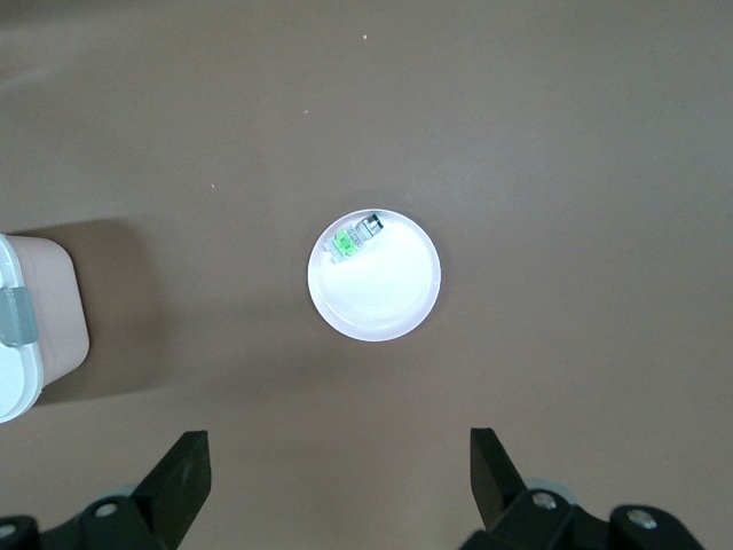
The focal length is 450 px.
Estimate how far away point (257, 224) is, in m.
0.63
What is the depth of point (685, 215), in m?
0.61
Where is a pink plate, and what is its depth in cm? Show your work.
Position in the image: (375, 276)
Edges: (345, 216), (404, 334)
Size in pixels = sqrt((404 - 345)**2 + (334 - 216)**2) = 132 px
Actual size ~ 18.4 cm
Depth = focal length * actual size / size in pixels = 450 * 18.4 / 132 = 62.7 cm
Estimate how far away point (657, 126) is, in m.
0.60
